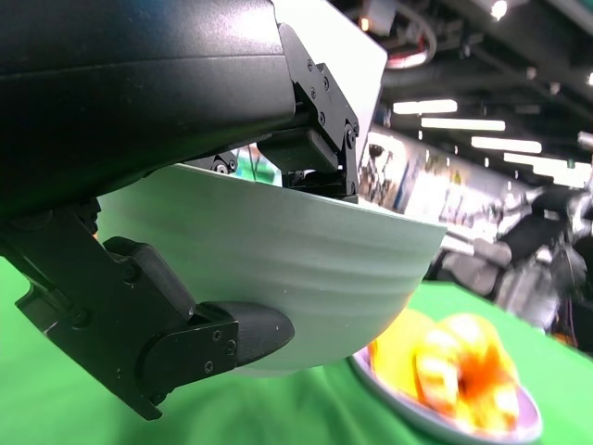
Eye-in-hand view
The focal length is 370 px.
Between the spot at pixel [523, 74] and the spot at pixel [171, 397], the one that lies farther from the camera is the spot at pixel [523, 74].
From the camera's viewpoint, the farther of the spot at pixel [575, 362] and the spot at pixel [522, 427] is the spot at pixel [575, 362].
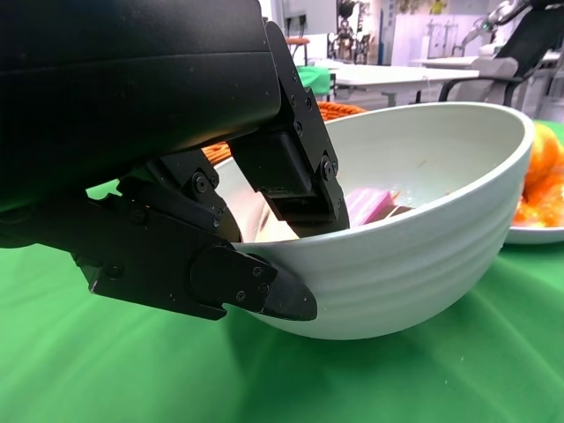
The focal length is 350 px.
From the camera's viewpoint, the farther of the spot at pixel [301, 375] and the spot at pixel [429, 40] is the spot at pixel [429, 40].
